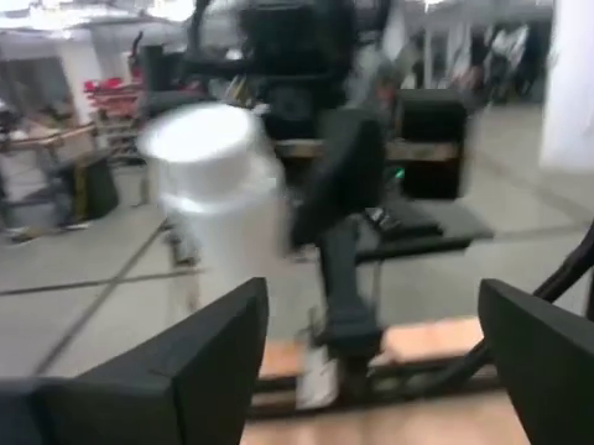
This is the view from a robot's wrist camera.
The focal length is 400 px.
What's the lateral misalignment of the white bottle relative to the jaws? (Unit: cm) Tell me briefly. It comes to 6.1 centimetres to the left.
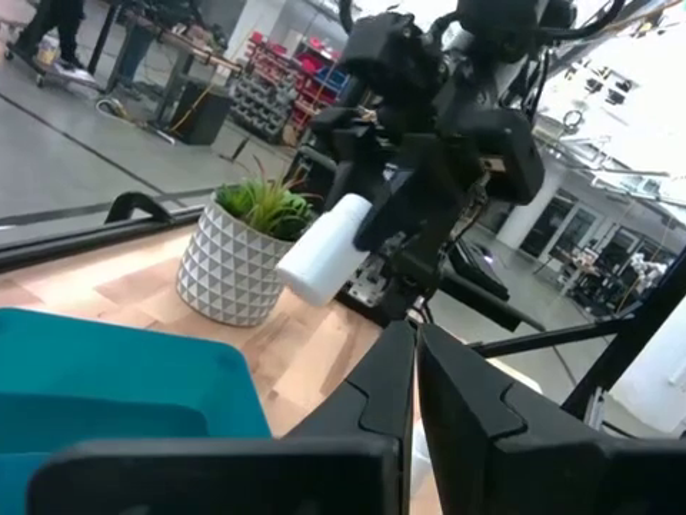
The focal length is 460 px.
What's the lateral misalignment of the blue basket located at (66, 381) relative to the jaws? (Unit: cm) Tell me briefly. It comes to 25.9 centimetres to the left.
